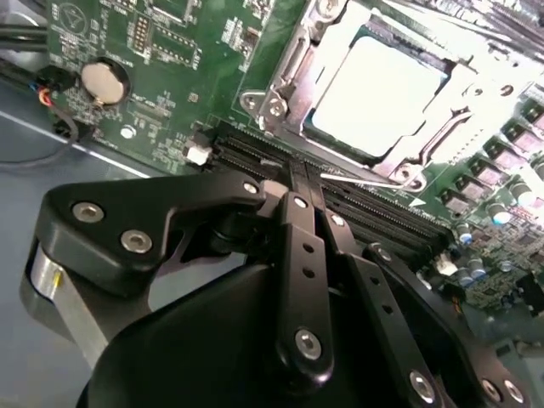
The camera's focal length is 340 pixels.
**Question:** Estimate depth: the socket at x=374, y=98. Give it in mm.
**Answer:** 141 millimeters.

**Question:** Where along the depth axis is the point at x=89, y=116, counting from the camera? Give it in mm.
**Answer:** 177 millimeters.

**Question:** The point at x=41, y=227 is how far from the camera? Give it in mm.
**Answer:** 69 millimeters.

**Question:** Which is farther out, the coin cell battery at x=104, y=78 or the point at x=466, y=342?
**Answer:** The coin cell battery at x=104, y=78.

